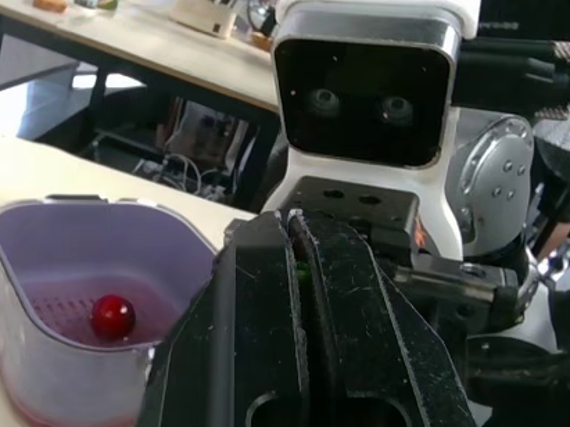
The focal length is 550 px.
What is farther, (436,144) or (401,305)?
(436,144)

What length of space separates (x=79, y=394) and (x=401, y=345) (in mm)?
256

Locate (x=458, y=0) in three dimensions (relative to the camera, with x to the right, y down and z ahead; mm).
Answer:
(38, -46, 120)

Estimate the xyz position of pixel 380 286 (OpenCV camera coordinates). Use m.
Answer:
(0.012, 0.009, 0.071)

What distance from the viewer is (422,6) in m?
0.12

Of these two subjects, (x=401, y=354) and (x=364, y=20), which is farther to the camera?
(x=364, y=20)

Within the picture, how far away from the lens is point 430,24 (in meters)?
0.12

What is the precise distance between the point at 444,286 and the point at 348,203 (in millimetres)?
33

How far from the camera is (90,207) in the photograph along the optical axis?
0.38m

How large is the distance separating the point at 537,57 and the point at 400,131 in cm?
3.4

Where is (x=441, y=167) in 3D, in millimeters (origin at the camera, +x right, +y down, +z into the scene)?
(42, -12, 152)

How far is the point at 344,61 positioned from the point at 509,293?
0.07 meters

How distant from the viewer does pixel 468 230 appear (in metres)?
0.26

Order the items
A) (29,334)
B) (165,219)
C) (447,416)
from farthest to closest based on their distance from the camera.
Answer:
1. (165,219)
2. (29,334)
3. (447,416)

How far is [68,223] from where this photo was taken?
37.6 cm

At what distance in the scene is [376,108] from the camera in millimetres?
135

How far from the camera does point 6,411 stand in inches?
11.32

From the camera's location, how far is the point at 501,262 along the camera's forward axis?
271 millimetres

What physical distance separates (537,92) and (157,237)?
32.5cm

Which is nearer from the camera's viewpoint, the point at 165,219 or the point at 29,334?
the point at 29,334

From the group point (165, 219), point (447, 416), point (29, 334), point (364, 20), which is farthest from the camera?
point (165, 219)

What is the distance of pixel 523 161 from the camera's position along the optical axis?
255 millimetres

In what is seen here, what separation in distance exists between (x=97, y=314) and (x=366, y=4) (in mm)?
287
